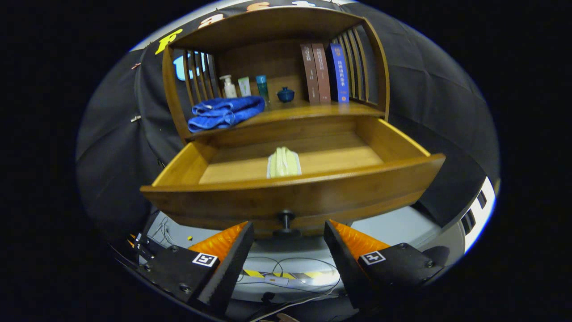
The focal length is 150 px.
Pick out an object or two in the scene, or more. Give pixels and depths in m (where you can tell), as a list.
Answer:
- pale folded cloth (283,163)
- knob (286,222): 0.175 m
- countertop (313,112): 0.340 m
- blue towel (225,112): 0.321 m

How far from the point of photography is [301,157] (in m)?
0.387

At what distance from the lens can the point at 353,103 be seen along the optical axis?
40.4 cm

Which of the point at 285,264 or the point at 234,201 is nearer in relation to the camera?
the point at 234,201

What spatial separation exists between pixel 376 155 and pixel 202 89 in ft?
2.105

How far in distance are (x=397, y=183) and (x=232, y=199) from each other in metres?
0.217

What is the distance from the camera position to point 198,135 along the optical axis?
0.337 meters

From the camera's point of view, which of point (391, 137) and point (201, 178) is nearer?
point (391, 137)

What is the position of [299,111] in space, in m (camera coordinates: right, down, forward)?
(0.026, -0.172, 0.367)

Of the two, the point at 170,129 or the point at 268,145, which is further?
the point at 170,129

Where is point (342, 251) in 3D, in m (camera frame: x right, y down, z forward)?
(0.037, 0.068, 0.082)

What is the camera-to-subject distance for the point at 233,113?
12.58 inches

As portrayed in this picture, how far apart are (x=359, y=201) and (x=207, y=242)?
0.182 metres

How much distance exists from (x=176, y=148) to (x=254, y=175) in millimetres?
1238

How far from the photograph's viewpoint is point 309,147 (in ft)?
1.374

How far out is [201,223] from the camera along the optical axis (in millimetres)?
213

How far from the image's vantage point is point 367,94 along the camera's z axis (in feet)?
1.189

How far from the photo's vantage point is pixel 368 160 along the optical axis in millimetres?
325
